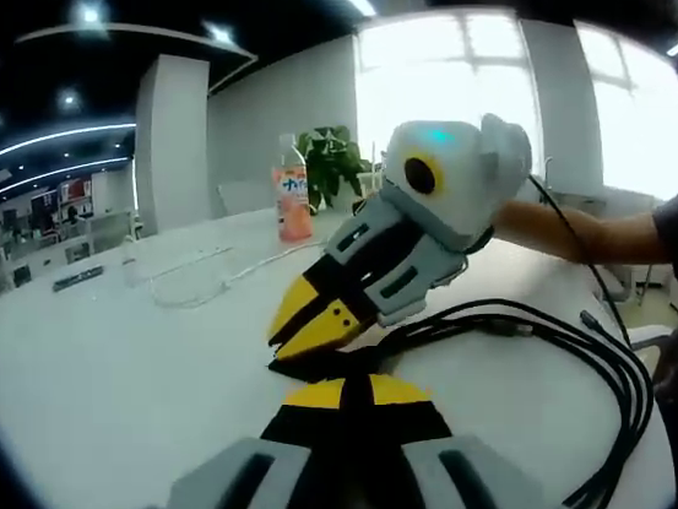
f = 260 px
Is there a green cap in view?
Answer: no
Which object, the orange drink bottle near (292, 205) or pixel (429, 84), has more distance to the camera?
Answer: pixel (429, 84)
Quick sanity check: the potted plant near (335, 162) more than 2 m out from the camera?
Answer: no
